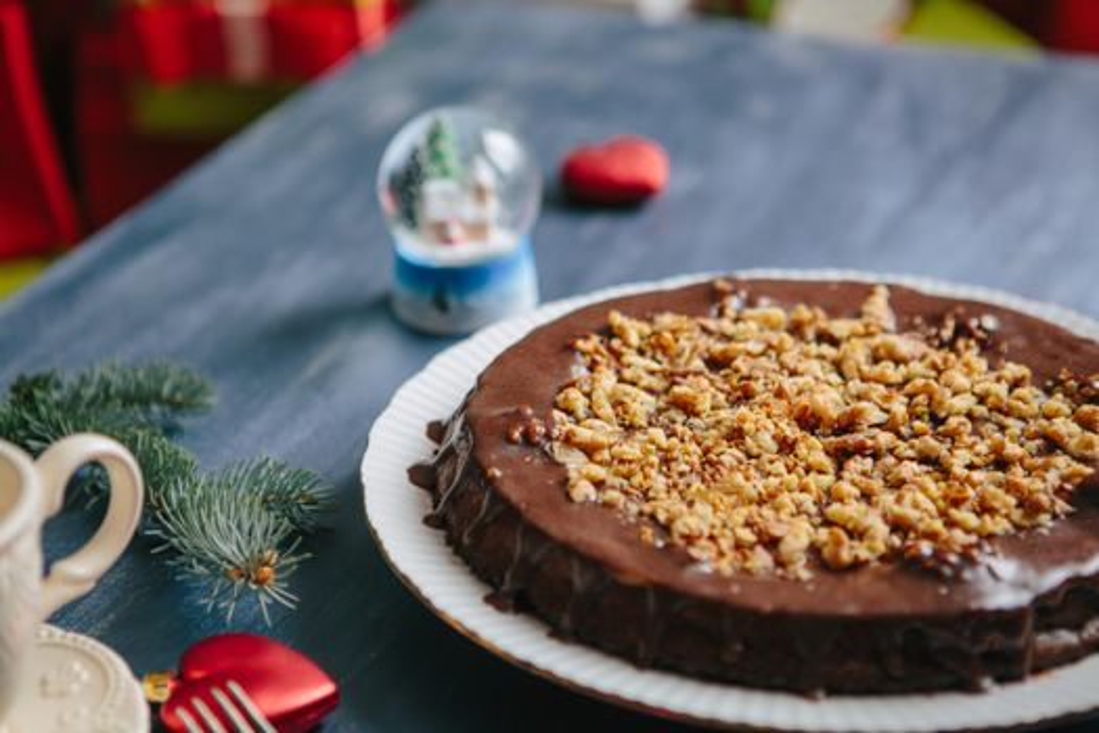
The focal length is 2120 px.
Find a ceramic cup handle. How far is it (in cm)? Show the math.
Position in the image: (111, 526)
Edges: (74, 600), (101, 436)
Size in the image = sqrt((101 - 74)**2 + (600 - 436)**2) = 166 px
Real size ~ 4.9 cm
Depth = focal length * real size / size in the image = 2120 * 4.9 / 166 = 62.6 cm
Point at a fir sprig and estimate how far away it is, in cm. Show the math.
Position in the image: (235, 532)
Edges: (172, 564), (315, 484)
Size in the image = sqrt((315 - 172)**2 + (564 - 484)**2) = 164 px
Real size ~ 5.5 cm
Depth = focal length * real size / size in the image = 2120 * 5.5 / 164 = 71.1 cm
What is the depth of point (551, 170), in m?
1.03
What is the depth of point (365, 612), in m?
0.70
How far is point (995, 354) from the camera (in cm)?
75.6
